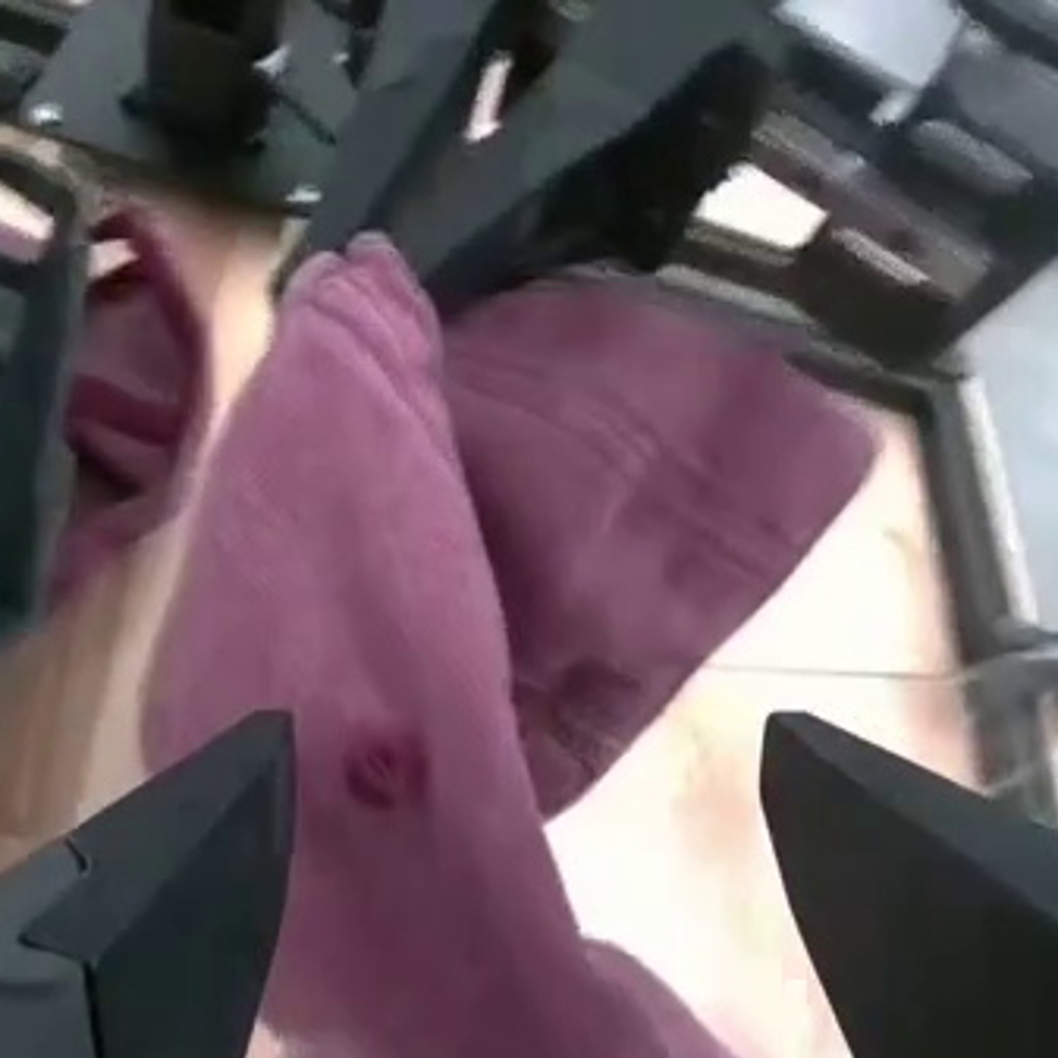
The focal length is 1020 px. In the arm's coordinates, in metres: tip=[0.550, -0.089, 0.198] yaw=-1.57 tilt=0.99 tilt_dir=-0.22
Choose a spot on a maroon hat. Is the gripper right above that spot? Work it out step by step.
Maroon hat: at (463, 598)
Going straight down, the gripper lands at: (531, 742)
Offset right in the image ≈ -0.010 m
Offset up in the image ≈ 0.014 m
Image right, in the arm's axes = (cos(yaw), sin(yaw)) = (cos(-1.57), sin(-1.57)) = (0.001, -1.000)
Image up, in the arm's axes = (-sin(yaw), cos(yaw)) = (1.000, 0.001)
Move = offset right · image right + offset up · image up = -0.010 · (0.001, -1.000) + 0.014 · (1.000, 0.001) = (0.014, 0.010) m
Goal = tip + move = (0.550, -0.089) + (0.014, 0.010) = (0.564, -0.079) m
Distance to move = √(0.014² + 0.010²) = 0.017 m
Lined up (within 0.02 m)? 0.017 < 0.02, so yes
